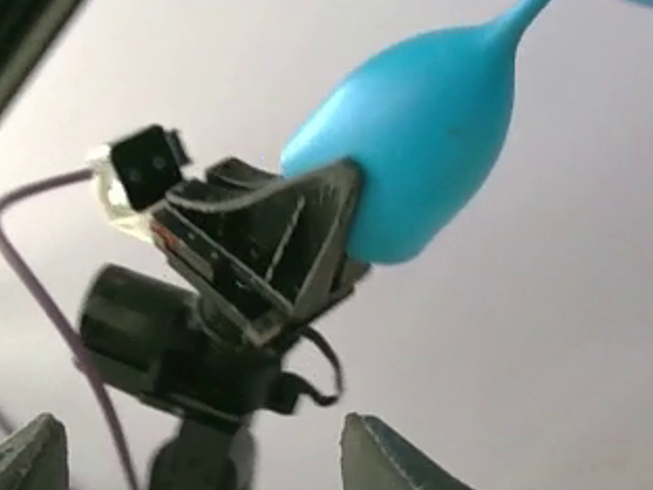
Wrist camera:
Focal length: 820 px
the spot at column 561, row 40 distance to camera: 75cm
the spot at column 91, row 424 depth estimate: 85cm
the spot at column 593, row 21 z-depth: 75cm
